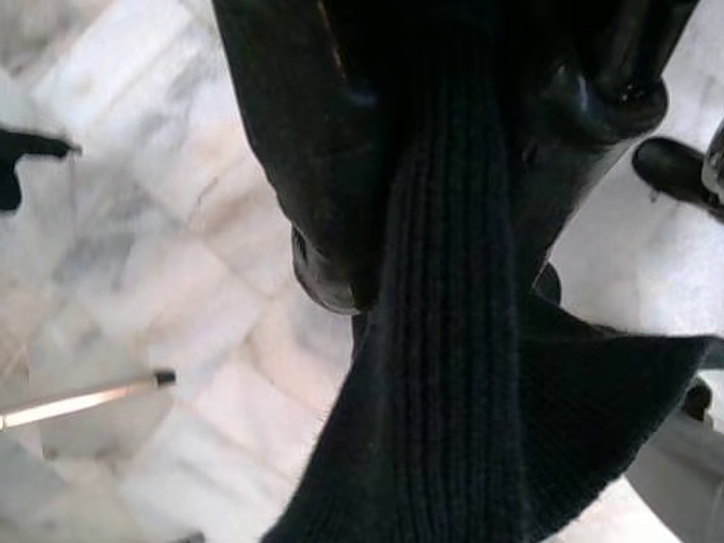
What's the range from the camera to the point at [699, 87]?
1) 31 in 2) 90 in 3) 53 in
Answer: 1)
Tell me the distance from the camera to the point at [676, 315].
1) 33 in 2) 19 in
Answer: 1)
Compute the depth of the point at [329, 220] in camera coordinates.
1) 1 in 2) 3 in 3) 4 in 4) 2 in
Answer: 2)
How far is the point at [699, 87] to the point at [151, 122]?
1) 32 in 2) 69 in 3) 7 in 4) 15 in
Answer: 1)
depth check: the point at [648, 294] vs the point at [151, 122], which is farther
1) the point at [151, 122] 2) the point at [648, 294]
Answer: 1)
I'd like the distance from the camera to the point at [70, 354].
1) 42 in 2) 29 in
Answer: 1)
